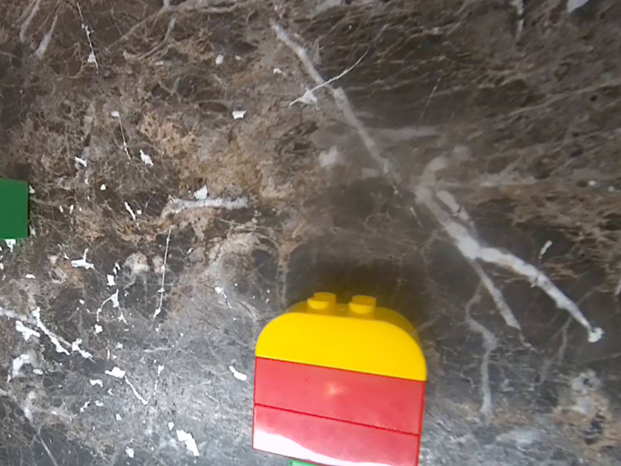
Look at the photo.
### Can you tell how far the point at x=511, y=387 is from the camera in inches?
8.0 in

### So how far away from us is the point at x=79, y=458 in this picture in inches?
9.4 in

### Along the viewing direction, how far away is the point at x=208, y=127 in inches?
8.8 in

